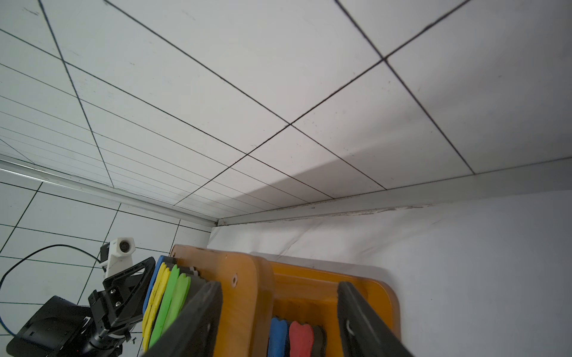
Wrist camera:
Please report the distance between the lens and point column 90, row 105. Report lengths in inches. 8.4
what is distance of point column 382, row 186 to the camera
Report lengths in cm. 23.3
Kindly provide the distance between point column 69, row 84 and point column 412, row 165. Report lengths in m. 0.331
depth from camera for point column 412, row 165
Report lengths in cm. 18.9
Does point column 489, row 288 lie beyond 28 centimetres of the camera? No.
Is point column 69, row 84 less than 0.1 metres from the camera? No.
